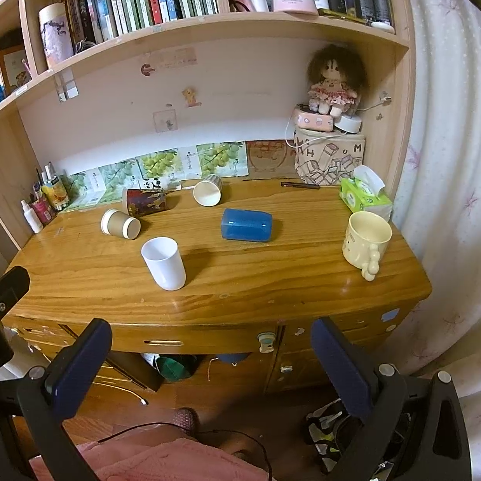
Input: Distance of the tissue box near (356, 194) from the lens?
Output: approximately 0.484m
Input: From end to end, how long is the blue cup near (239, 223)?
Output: approximately 0.102m
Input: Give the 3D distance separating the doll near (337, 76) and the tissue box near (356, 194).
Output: approximately 0.324m
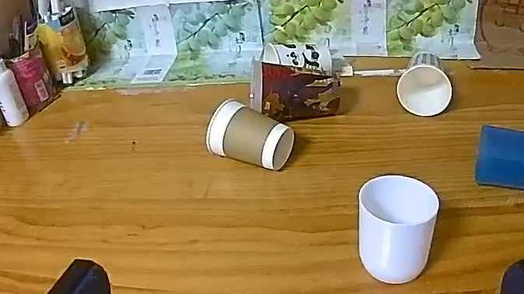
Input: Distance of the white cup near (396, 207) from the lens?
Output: approximately 0.412m
